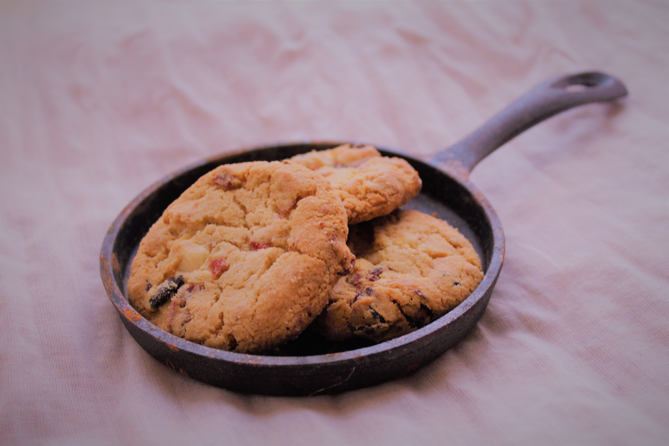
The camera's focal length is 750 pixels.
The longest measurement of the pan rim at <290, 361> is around 0.133 m.
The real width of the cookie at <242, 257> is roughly 0.080 m.
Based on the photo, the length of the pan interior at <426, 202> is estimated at 0.158 m.
